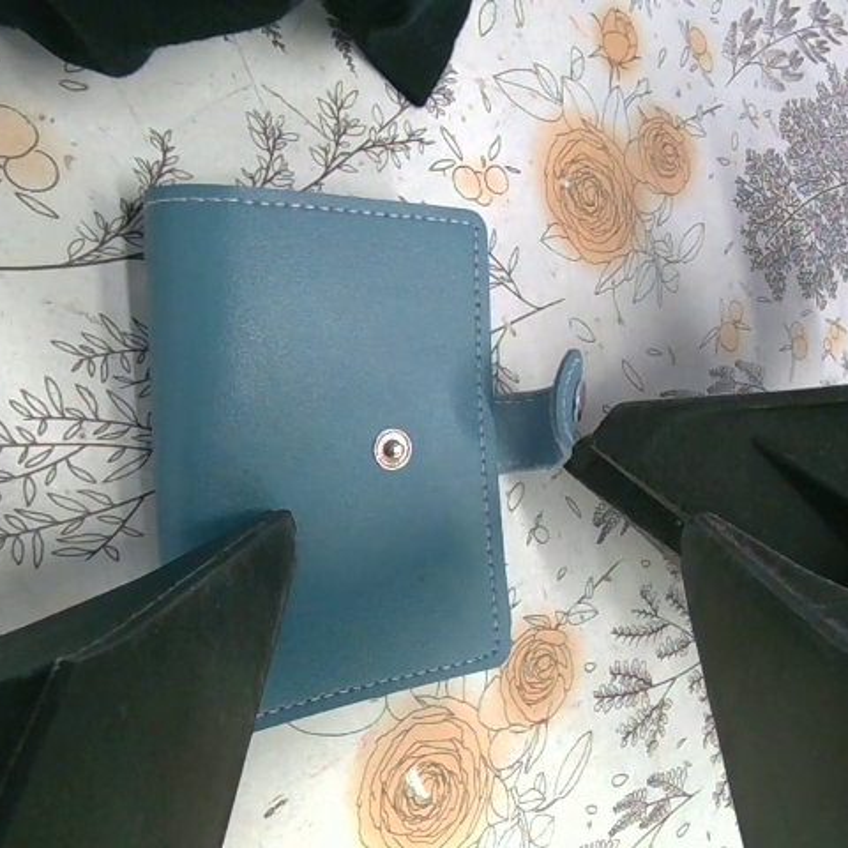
Could you estimate how far the teal card holder @ (x=311, y=416) is from the fingertips of the gripper, in mm?
~41 mm
